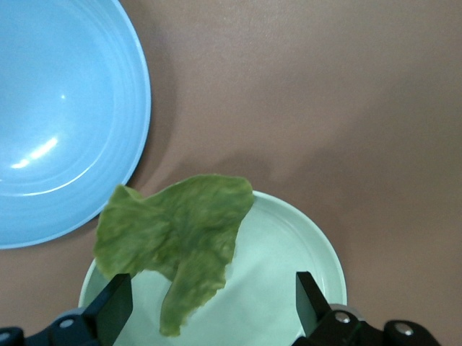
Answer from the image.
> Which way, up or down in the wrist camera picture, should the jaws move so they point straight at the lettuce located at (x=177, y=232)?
Up, as the camera sees it.
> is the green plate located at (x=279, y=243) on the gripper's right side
yes
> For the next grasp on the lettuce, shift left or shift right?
Left.
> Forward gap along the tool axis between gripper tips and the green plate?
Something like 0.048 m.
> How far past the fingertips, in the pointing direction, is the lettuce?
It's 0.028 m.
